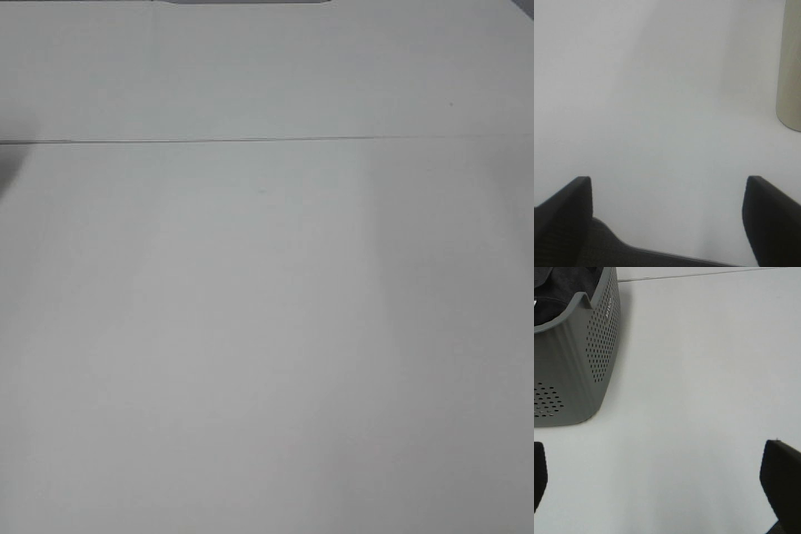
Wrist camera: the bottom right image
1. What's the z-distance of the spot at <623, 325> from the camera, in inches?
about 22.4 inches
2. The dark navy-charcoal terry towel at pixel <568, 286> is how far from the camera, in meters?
about 0.487 meters
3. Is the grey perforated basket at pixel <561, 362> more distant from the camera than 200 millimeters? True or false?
true
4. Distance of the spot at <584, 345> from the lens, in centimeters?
about 33.7 centimeters
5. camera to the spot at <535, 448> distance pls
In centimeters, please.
about 10.7 centimeters
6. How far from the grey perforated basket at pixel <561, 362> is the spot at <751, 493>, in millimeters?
about 283 millimeters
